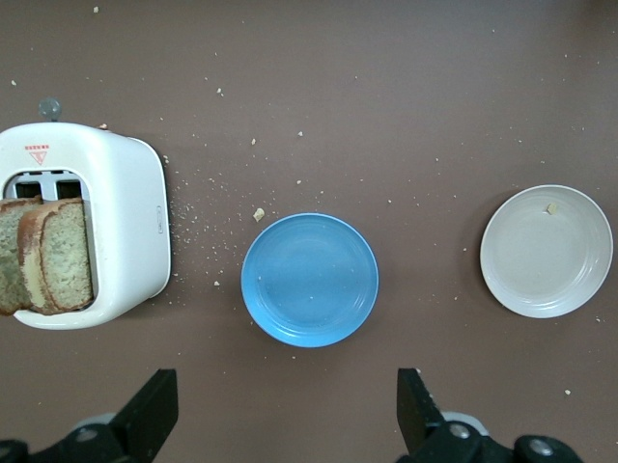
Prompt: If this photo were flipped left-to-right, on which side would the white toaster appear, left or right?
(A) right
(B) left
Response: A

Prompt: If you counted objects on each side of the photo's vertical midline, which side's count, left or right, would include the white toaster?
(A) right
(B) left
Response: B

